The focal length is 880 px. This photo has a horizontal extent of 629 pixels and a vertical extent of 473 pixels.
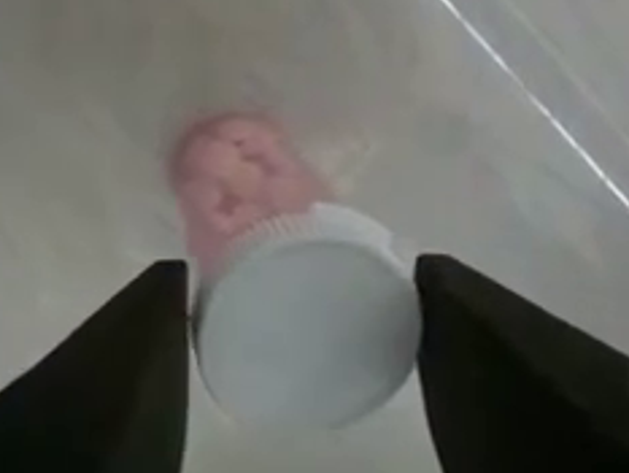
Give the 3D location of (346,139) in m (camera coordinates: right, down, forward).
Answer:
(0.006, -0.018, 0.161)

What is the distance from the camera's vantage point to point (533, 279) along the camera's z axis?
0.589 feet

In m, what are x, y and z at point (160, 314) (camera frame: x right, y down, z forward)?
(-0.016, 0.008, 0.088)

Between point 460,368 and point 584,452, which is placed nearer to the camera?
point 584,452

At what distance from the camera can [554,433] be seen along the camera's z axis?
0.077 m

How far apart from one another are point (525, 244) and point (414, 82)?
4.0cm

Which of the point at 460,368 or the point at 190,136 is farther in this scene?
the point at 190,136

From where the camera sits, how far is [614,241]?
0.180 meters

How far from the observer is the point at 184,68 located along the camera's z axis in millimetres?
150

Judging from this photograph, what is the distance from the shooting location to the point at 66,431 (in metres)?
0.065

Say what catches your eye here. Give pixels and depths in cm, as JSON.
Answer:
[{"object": "medicine bottle", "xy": [303, 314], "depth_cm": 10.4}]

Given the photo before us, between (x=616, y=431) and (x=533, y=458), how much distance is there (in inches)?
0.54

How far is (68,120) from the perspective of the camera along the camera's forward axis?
0.150 m

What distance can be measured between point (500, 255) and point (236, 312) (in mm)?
87

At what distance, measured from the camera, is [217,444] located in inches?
7.05

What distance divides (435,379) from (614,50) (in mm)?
88

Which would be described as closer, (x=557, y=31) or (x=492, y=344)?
(x=492, y=344)

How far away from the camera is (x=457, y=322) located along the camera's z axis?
0.098 meters
